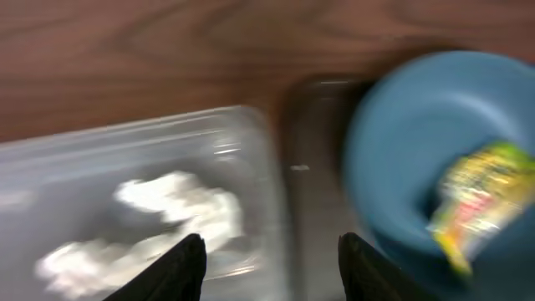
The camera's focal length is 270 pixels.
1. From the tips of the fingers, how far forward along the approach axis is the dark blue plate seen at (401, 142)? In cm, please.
Roughly 17 cm ahead of the tips.
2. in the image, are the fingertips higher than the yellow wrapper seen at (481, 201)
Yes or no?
No.
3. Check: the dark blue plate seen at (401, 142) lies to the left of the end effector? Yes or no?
No.
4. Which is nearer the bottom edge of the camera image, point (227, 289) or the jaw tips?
Point (227, 289) is closer to the bottom edge than the jaw tips.
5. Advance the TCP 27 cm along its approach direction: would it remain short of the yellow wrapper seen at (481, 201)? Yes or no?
No.
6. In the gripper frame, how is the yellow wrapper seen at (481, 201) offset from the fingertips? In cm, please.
The TCP reaches the yellow wrapper seen at (481, 201) after a tool-frame translation of 19 cm to the right, 7 cm down and 12 cm forward.
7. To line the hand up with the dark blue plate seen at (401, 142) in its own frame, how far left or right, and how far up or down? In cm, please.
It's 13 cm to the right and 4 cm down in the gripper's frame.
